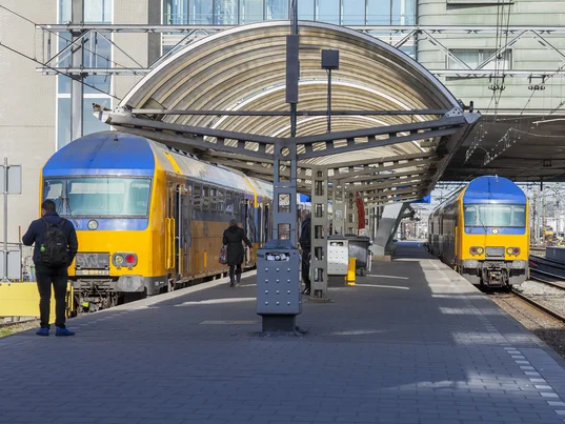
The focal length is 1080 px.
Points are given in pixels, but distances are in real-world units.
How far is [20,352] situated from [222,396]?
3.72 metres

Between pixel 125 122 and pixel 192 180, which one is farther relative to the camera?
pixel 192 180

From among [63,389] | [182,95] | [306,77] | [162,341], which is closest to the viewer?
[63,389]

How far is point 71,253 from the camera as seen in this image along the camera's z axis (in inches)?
532

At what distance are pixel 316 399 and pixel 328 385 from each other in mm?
738

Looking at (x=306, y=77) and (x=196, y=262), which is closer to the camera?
(x=196, y=262)

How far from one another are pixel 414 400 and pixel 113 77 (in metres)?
36.2

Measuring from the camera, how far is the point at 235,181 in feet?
94.0

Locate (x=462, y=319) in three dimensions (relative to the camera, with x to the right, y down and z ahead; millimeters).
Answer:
(2714, 1619, 16338)

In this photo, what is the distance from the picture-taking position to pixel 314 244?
19.3 m

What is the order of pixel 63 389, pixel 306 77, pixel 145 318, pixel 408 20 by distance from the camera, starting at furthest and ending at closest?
pixel 408 20 → pixel 306 77 → pixel 145 318 → pixel 63 389

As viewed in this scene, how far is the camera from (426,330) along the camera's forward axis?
14.4m

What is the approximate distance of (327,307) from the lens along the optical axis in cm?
1829

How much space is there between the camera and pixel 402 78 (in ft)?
71.7

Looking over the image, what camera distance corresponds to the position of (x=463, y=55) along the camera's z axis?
134ft

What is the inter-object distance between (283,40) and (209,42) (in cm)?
177

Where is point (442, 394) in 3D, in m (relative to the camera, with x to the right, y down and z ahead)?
(1.32, 1.50, 8.92)

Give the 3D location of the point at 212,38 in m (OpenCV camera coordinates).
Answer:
(-1.31, -3.21, 20.05)

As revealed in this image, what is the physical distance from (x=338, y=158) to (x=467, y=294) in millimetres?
18639

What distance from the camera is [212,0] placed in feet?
144

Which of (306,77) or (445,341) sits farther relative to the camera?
(306,77)

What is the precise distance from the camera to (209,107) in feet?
81.8

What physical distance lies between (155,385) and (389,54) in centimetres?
1227
